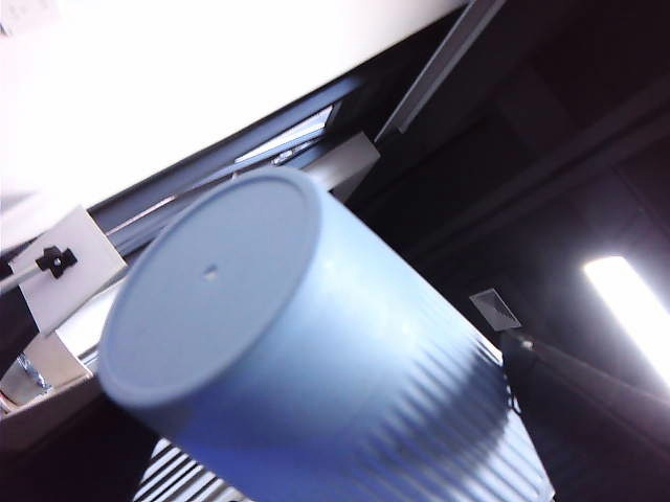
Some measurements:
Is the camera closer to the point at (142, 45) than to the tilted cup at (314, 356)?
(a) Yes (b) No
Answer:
b
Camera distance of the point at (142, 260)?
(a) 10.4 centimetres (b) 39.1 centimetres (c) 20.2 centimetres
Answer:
a
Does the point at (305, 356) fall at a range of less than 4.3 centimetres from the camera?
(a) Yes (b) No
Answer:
b
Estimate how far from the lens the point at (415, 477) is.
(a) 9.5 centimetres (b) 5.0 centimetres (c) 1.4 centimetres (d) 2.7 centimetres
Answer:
a
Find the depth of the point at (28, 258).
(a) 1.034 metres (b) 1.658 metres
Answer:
a
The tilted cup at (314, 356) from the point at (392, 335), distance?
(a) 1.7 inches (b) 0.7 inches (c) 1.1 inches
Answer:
b
